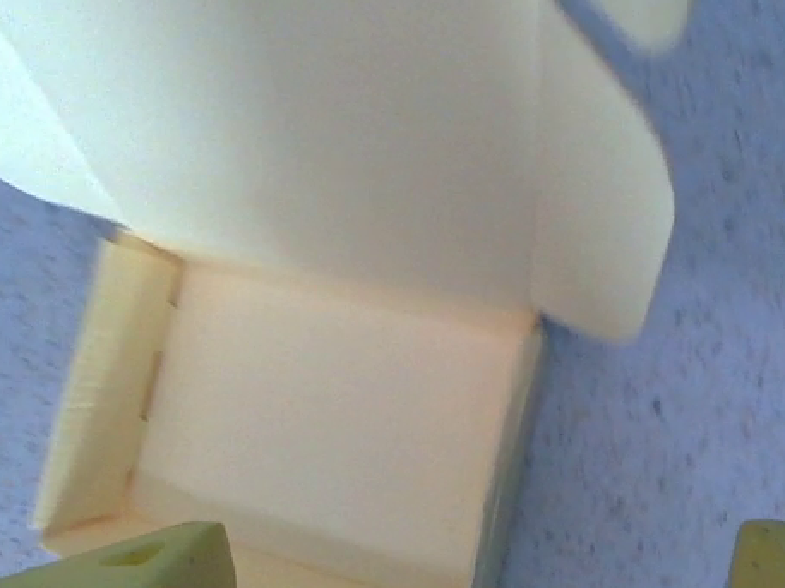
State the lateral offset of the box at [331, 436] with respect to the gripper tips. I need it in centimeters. Something like 5.3cm left.
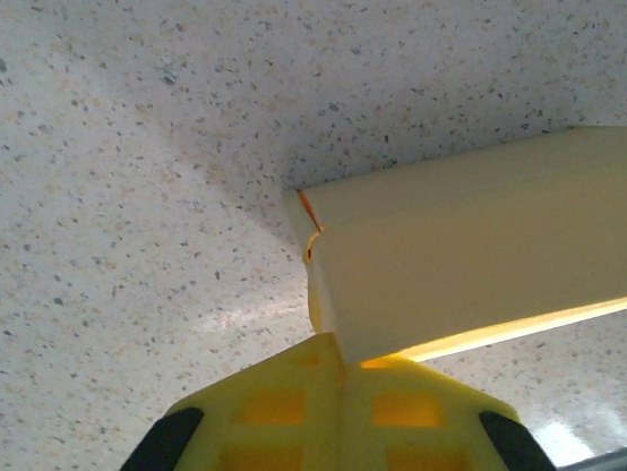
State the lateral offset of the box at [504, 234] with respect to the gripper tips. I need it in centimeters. Something like 4.0cm right.
